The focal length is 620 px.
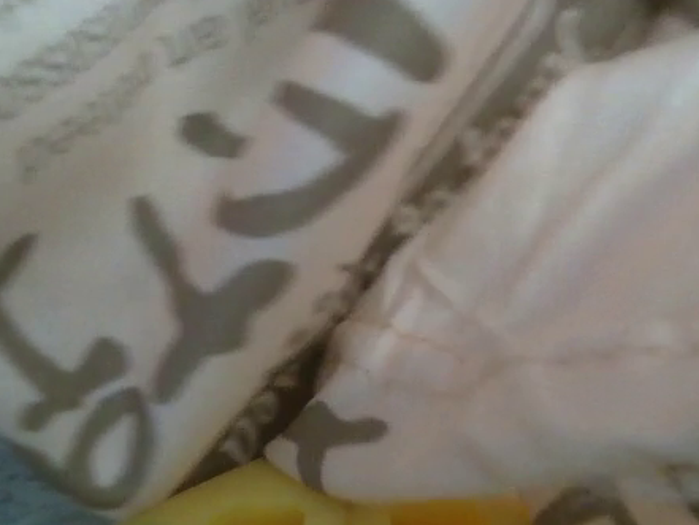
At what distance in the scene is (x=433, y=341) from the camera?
0.07 m

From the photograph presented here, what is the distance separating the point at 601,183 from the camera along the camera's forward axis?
0.222 feet

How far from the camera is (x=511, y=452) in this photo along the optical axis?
0.203ft

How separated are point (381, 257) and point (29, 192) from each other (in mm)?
40

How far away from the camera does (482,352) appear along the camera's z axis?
6.6cm

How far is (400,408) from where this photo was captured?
0.07 meters

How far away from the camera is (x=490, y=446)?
0.06 metres

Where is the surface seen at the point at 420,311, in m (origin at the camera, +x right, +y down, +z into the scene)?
(0.008, 0.005, 0.069)

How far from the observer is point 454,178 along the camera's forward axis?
7.7cm

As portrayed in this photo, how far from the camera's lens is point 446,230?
0.07 m

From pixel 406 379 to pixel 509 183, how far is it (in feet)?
0.08

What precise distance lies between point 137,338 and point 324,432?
23 mm

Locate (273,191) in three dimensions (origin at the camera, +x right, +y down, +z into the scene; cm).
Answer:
(-0.9, -0.8, 7.0)

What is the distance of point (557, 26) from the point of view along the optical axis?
0.250ft

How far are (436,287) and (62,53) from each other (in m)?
0.05

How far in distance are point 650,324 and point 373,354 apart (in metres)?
0.03

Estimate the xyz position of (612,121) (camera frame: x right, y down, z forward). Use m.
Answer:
(0.030, -0.016, 0.070)
